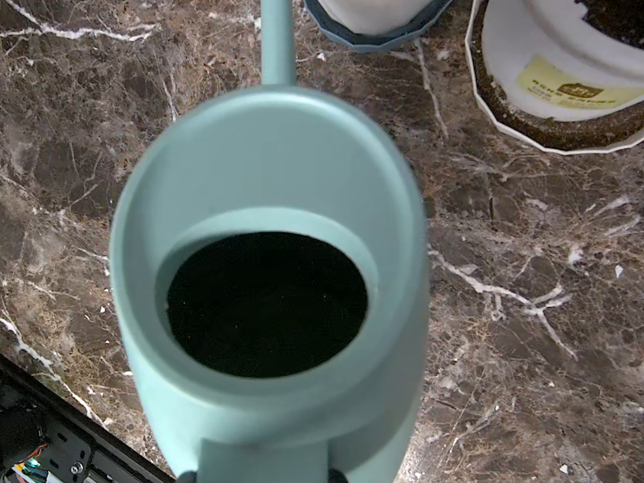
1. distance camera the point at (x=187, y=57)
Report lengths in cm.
37.4 centimetres
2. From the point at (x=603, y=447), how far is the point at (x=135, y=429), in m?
0.450 metres
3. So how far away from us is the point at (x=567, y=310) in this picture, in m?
0.338 metres
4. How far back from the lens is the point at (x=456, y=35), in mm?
342 millimetres
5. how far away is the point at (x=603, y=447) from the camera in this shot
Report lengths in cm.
33.6 centimetres
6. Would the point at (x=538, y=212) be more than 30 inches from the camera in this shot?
no
